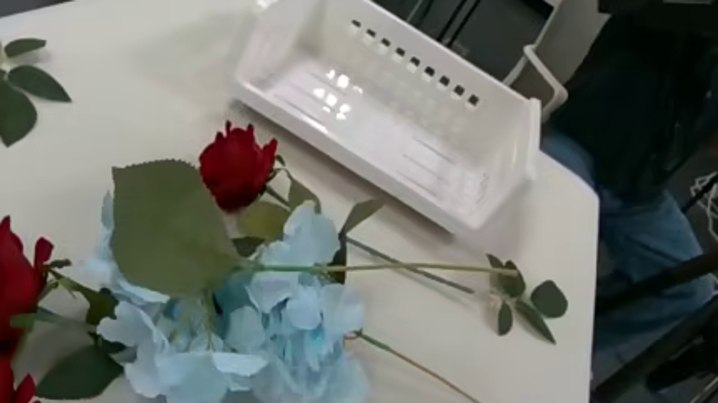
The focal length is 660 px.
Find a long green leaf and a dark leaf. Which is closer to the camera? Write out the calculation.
Long green leaf: at (164, 225), depth ≈ 39.7 cm
Dark leaf: at (27, 77), depth ≈ 61.8 cm
Depths: 39.7 < 61.8
Answer: long green leaf
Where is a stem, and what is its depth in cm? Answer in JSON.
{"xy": [372, 340], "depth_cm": 58.1}
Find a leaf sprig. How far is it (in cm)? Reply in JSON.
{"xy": [14, 110], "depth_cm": 57.9}
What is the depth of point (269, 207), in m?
0.62
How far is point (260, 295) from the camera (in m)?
0.44
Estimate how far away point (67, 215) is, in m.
0.53
